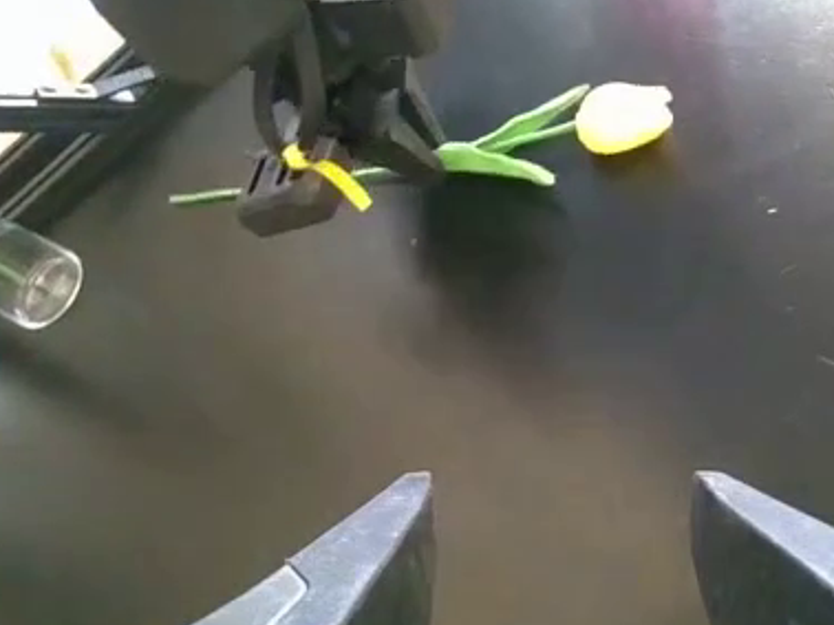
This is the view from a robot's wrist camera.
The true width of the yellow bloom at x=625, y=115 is 4.9 cm.
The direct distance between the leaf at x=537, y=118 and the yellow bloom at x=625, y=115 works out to 5.6 cm.
